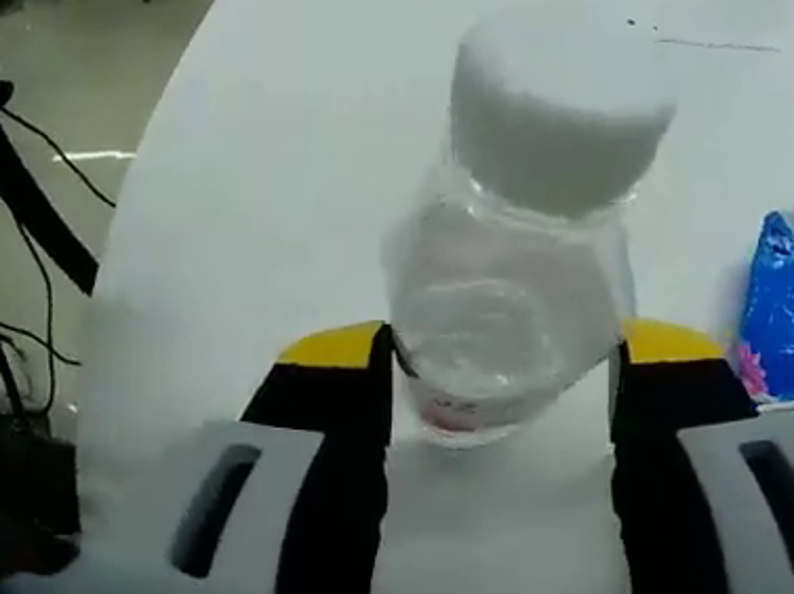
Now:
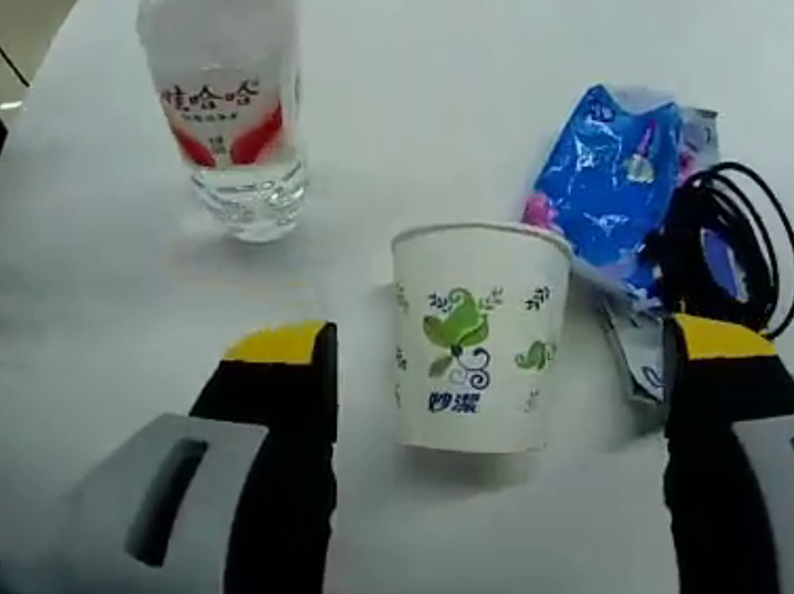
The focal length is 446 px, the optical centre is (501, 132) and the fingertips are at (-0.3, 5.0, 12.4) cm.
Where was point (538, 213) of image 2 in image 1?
[745, 361]
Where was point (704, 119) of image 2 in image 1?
out of view
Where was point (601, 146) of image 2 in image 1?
[784, 278]
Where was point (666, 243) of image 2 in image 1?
out of view
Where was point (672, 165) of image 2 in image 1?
out of view
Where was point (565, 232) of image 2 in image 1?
[766, 375]
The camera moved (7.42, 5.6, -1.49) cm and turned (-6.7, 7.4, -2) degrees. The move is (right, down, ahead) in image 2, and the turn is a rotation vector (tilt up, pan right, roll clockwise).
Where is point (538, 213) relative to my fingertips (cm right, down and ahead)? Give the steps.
In image 1: (745, 361)
Lens distortion: too large to triangulate
Depth ≈ 21.3 cm
Right of the camera = (x - centre x) · depth / focal length = (538 - 501) · 21.3 / 446 = 1.8 cm
Down from the camera = (y - centre y) · depth / focal length = (213 - 132) · 21.3 / 446 = 3.9 cm
Offset = (right, down, depth) - fingertips = (1.8, 3.9, 21.3) - (-0.3, 5.0, 12.4) = (2.1, -1.1, 8.9) cm
Would the fingertips close on that exact spot? no
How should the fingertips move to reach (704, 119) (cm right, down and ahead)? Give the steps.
In image 1: out of view, so can't triangulate
Depth ≈ 30.5 cm
Right of the camera ≈ 15.0 cm
Down from the camera ≈ -1.0 cm
Offset = (right, down, depth) - fingertips = (15.0, -1.0, 30.5) - (-0.3, 5.0, 12.4) = (15.3, -6.0, 18.1) cm
Would the fingertips close on that exact spot? no
